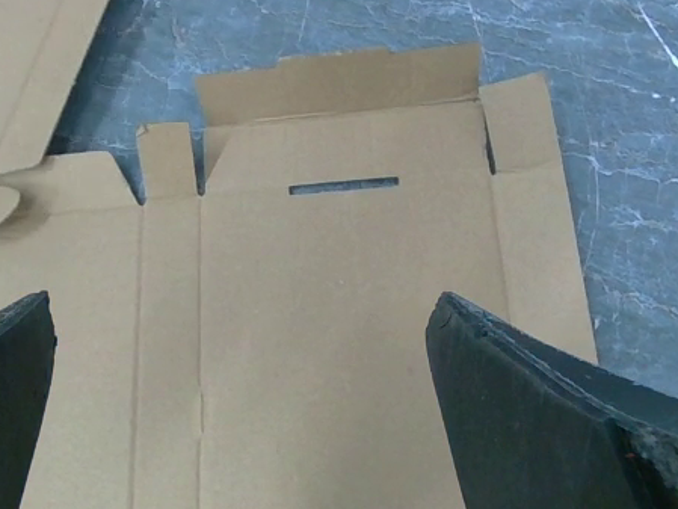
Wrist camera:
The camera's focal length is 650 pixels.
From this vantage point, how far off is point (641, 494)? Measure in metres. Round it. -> It's 0.08 metres away.
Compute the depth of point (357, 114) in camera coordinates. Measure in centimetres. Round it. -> Roughly 31 centimetres from the viewpoint.
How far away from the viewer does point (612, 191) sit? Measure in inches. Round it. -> It's 12 inches away.
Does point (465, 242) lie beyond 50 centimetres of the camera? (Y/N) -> N
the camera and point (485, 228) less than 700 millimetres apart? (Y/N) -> Y
